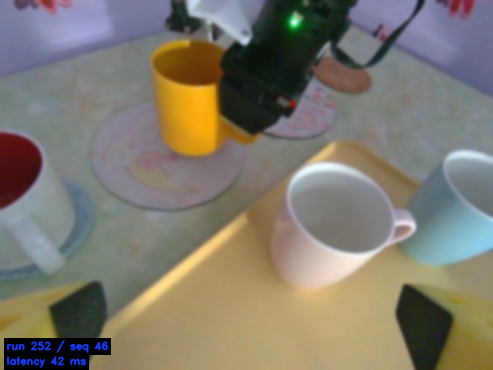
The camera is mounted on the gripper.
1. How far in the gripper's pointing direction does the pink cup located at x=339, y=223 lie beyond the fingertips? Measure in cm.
15.3
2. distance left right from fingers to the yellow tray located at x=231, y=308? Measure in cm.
1.6 to the left
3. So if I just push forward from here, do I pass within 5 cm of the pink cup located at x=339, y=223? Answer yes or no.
no
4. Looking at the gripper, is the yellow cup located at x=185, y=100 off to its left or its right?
left
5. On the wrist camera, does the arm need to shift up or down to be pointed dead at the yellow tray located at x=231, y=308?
down
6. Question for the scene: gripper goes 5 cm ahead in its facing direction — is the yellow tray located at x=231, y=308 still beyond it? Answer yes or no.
yes
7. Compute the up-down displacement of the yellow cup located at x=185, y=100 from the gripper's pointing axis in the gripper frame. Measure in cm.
0.7 up
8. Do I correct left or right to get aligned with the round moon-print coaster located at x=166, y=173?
left
